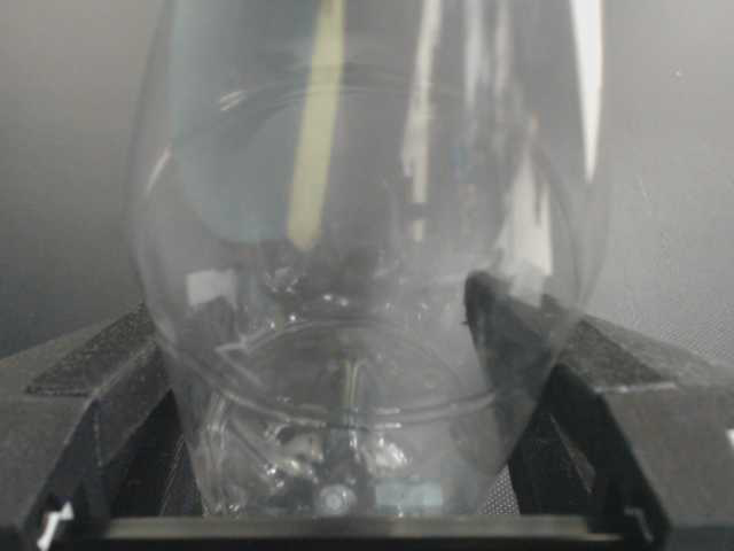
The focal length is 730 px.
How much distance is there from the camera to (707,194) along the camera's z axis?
0.751 feet

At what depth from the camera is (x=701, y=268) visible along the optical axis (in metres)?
0.217
